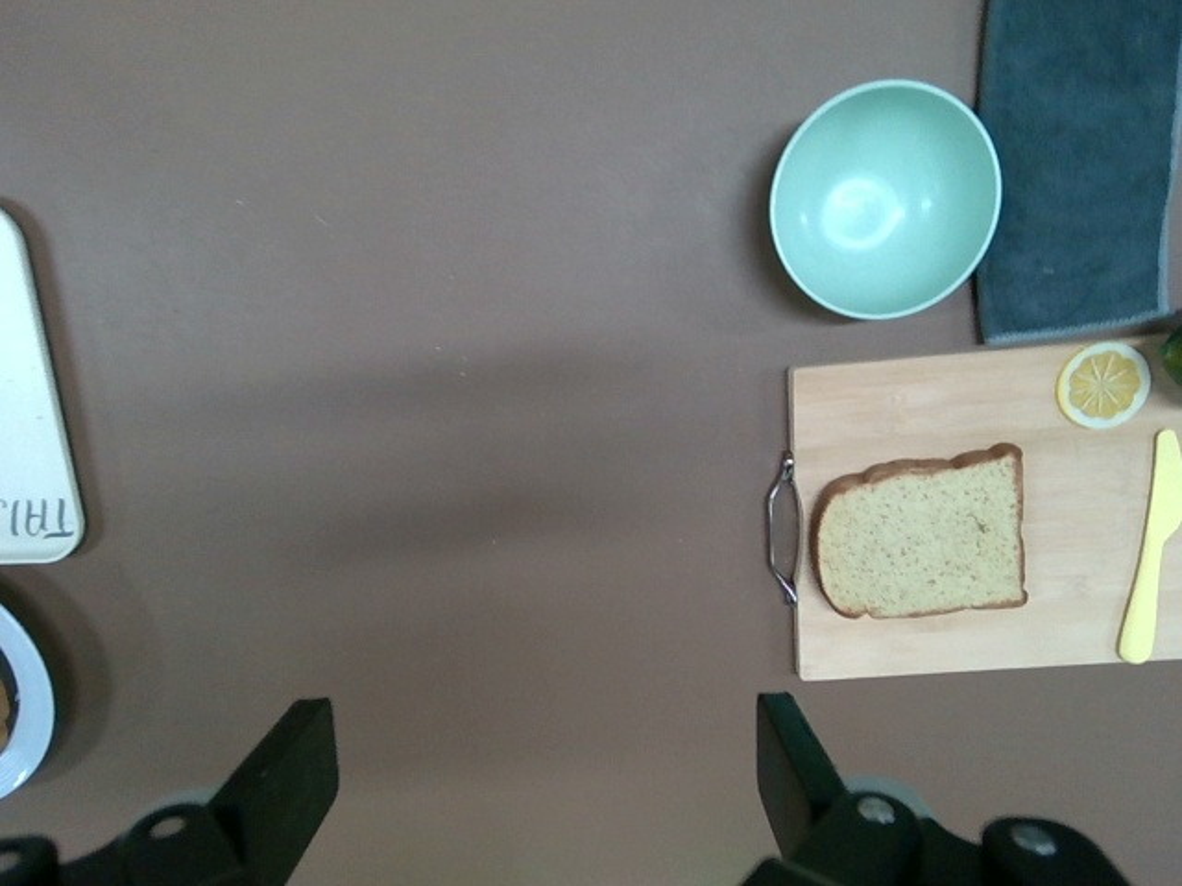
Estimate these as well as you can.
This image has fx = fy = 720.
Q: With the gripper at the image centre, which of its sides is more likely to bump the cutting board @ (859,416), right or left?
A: right
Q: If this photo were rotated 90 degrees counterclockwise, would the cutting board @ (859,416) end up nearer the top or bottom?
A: top
